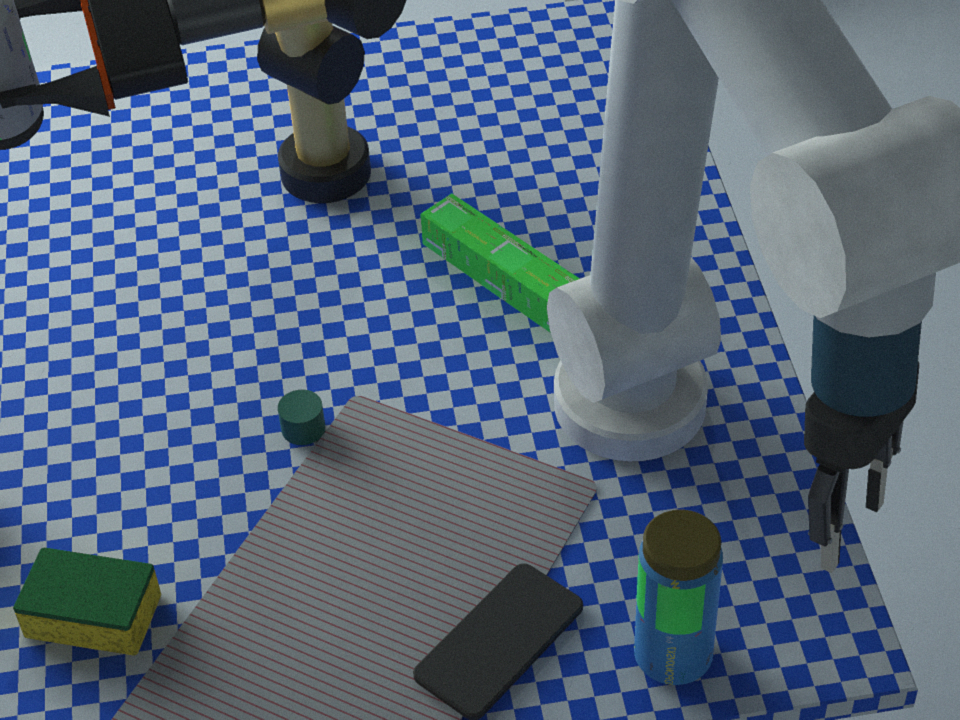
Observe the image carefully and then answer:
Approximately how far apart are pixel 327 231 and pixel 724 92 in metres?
1.75

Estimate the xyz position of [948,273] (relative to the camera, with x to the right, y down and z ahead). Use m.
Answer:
(0.785, -0.145, 3.006)

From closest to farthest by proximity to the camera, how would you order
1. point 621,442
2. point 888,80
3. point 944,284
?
point 621,442, point 944,284, point 888,80

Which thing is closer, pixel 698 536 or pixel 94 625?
pixel 698 536

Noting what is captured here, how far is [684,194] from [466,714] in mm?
427

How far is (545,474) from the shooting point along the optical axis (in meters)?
1.54

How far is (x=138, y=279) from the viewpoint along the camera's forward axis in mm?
1722

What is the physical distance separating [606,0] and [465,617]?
852 mm

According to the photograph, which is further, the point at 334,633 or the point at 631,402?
the point at 631,402

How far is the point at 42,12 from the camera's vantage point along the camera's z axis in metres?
1.41

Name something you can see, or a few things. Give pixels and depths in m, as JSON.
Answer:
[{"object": "sponge", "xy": [88, 601], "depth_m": 1.413}, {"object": "phone", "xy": [497, 641], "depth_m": 1.411}]

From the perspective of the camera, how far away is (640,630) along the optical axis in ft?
4.47

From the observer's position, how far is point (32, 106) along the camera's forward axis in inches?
55.31

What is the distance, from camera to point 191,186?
1813mm

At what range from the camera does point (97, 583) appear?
1425mm

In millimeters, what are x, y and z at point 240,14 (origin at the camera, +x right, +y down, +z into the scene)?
(-186, -268, 1393)

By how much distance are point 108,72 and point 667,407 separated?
0.54m

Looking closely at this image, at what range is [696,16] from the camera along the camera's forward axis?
1121 millimetres
